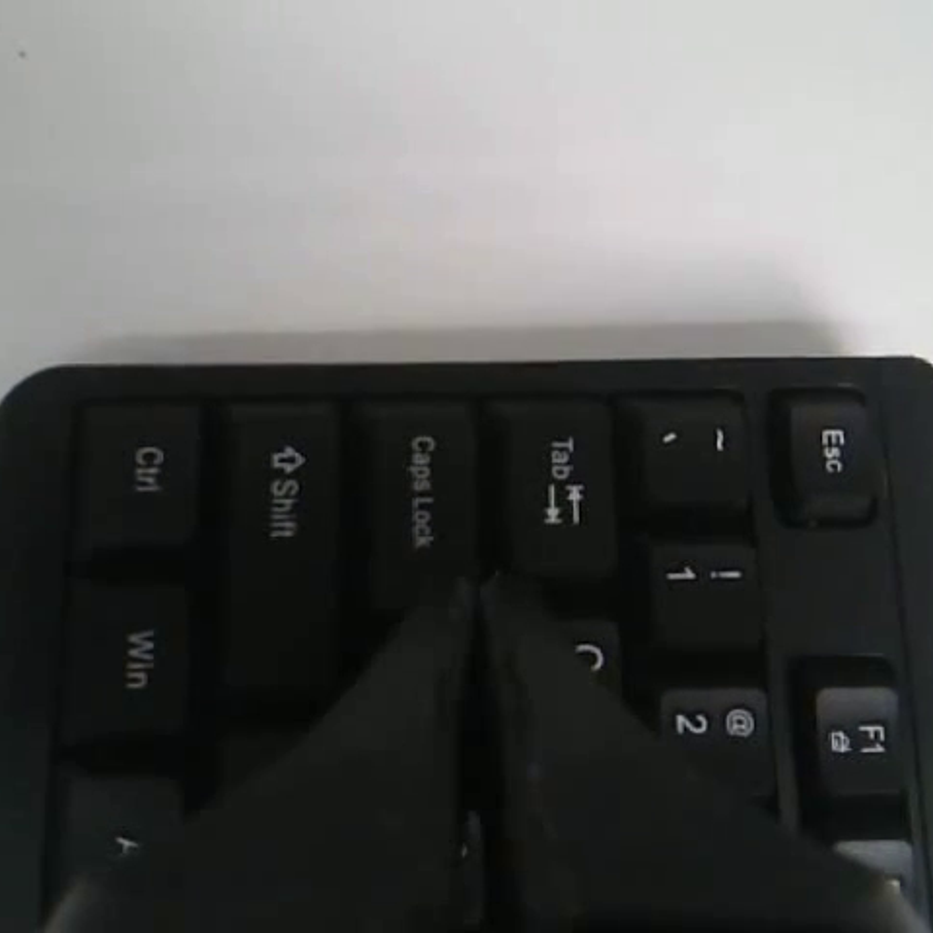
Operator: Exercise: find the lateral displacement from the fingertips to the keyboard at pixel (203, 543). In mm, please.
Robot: My estimate is 37 millimeters left.
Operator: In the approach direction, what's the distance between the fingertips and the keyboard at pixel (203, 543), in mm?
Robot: Still 16 millimeters.
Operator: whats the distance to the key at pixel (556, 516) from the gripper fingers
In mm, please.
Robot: The fingertips are 27 millimeters from the key at pixel (556, 516).
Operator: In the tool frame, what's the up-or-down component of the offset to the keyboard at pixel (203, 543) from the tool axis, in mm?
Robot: 13 millimeters up.
